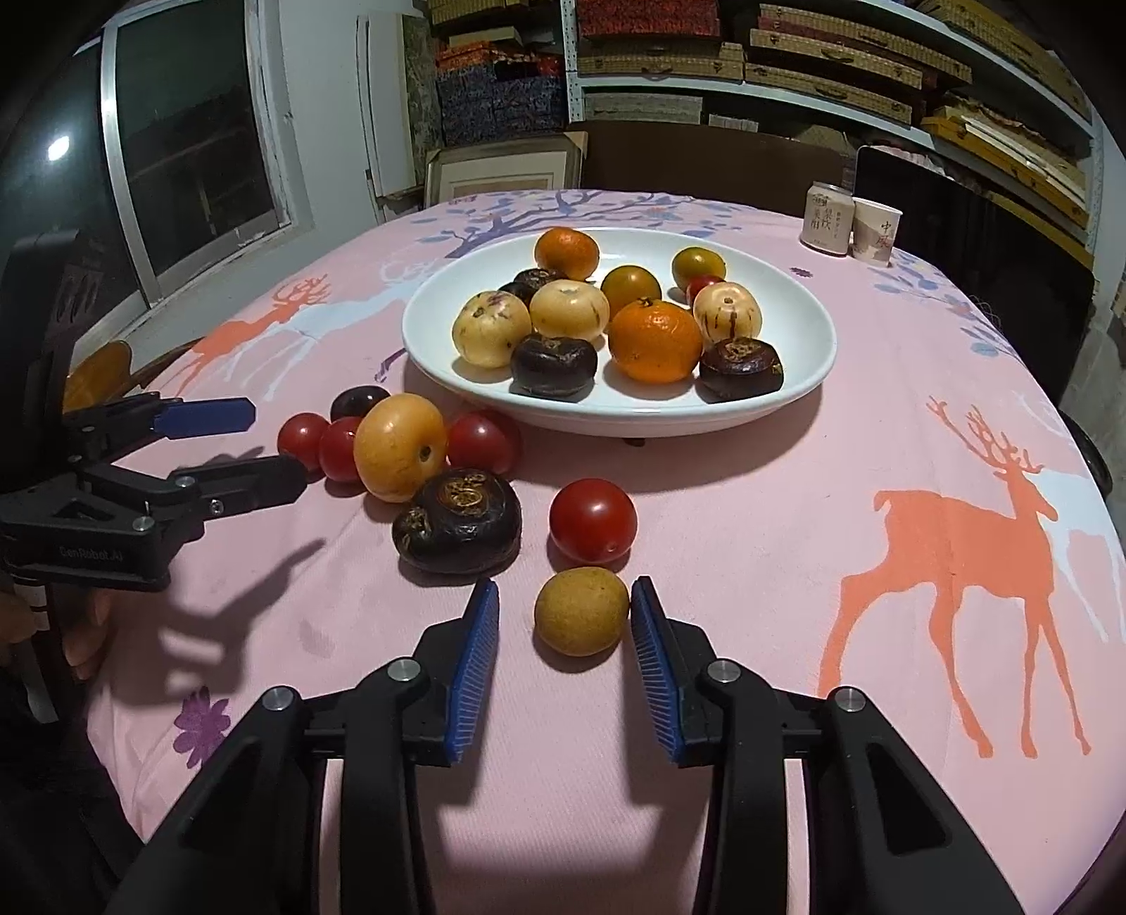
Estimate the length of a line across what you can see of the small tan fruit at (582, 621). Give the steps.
Actual span ≈ 2.7 cm
Edge pixels: (582, 566), (582, 659)
Apparent span = 659 - 566 = 93 px
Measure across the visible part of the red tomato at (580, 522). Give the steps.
Actual span ≈ 3.0 cm
Edge pixels: (549, 522), (638, 522)
Apparent span = 638 - 549 = 89 px
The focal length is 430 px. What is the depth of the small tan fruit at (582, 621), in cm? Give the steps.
Depth = focal length * actual span / apparent span = 430 * 2.7 / 93 = 12.5 cm
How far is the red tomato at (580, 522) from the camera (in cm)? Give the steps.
Depth = focal length * actual span / apparent span = 430 * 3.0 / 89 = 14.5 cm
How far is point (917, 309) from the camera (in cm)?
31.2
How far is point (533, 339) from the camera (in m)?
0.203
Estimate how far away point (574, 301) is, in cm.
21.7
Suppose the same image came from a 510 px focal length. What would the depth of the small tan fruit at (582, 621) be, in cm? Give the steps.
Depth = focal length * actual span / apparent span = 510 * 2.7 / 93 = 14.8 cm
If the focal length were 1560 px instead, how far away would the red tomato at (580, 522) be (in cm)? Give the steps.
Depth = focal length * actual span / apparent span = 1560 * 3.0 / 89 = 52.6 cm
